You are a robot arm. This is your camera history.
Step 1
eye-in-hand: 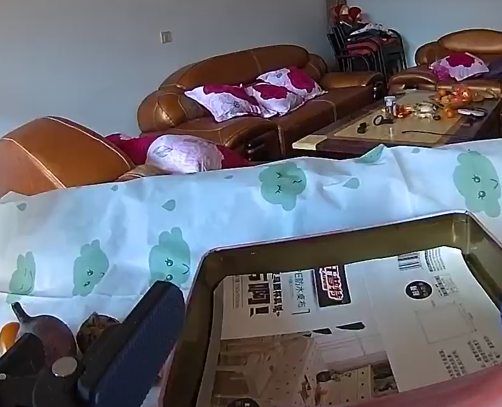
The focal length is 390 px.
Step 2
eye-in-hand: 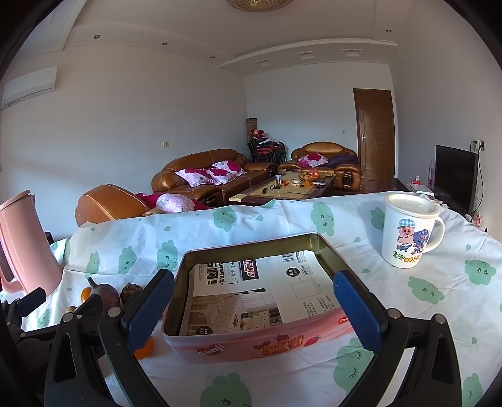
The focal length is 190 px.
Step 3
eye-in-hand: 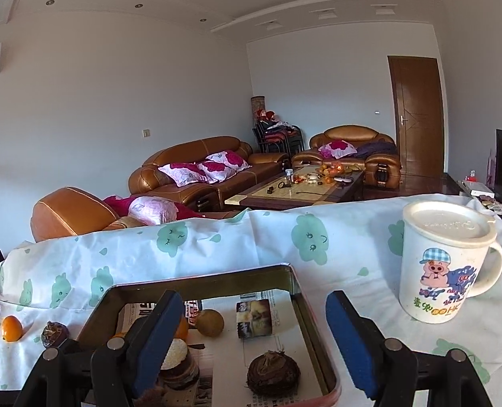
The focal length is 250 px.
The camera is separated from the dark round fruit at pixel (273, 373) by 0.14 metres.
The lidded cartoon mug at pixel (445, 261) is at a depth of 0.14 metres.
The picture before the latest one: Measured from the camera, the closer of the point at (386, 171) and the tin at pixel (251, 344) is the tin at pixel (251, 344).
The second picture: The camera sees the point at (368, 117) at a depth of 3.26 metres.
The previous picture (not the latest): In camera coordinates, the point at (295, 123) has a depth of 4.01 metres.
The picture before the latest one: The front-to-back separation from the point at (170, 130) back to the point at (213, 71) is 0.53 metres.
